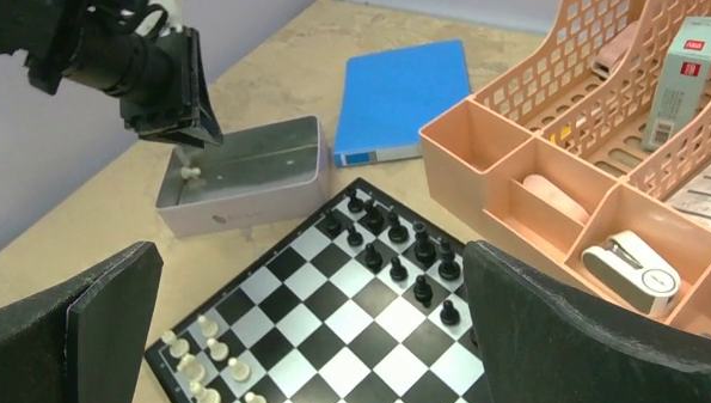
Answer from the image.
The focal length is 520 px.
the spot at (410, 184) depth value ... 565 millimeters
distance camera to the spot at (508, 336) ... 118 millimeters
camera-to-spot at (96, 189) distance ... 687 millimeters
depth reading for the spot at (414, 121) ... 611 millimeters
